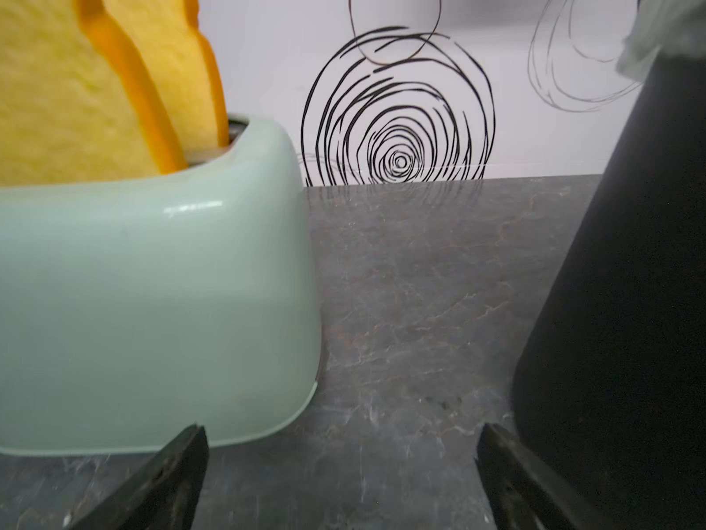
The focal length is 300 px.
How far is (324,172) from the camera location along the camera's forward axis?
1.687 ft

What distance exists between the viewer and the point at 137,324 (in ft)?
0.388

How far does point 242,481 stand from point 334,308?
14.3 cm

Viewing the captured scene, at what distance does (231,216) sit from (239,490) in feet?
0.515

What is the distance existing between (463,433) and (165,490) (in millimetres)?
181

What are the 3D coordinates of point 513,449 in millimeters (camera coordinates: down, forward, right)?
(45, 79, 42)

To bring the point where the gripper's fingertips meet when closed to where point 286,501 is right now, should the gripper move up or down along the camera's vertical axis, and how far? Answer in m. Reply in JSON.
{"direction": "down", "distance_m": 0.078}

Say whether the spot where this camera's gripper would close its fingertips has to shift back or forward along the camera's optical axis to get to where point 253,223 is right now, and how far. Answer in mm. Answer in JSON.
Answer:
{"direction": "forward", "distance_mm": 27}

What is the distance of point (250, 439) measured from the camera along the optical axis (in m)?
0.181

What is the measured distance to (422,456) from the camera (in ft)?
0.614

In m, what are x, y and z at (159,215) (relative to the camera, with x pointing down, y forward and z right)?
(-0.016, 0.102, -0.068)

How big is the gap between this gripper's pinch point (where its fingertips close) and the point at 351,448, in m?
0.113

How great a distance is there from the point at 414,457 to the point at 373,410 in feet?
0.122

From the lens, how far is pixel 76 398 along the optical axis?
14.5 cm

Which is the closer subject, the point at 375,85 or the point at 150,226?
the point at 150,226

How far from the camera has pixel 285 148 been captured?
15.2 centimetres

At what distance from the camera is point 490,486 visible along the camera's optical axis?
0.293 feet

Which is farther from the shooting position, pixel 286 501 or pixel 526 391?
pixel 526 391

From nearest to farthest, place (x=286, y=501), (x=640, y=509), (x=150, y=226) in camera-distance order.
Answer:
(x=150, y=226) → (x=640, y=509) → (x=286, y=501)

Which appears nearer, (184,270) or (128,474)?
(184,270)

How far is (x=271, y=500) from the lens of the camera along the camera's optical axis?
0.170 meters

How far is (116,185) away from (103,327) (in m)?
0.056

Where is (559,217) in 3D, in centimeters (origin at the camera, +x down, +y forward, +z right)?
(-5.8, 39.4, 26.7)

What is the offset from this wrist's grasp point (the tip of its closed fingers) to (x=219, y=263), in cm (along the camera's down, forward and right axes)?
(-5.2, 2.1, -5.0)

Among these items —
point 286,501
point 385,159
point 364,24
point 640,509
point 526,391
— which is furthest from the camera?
point 385,159

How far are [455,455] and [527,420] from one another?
1.95 inches

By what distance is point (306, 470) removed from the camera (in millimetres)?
181
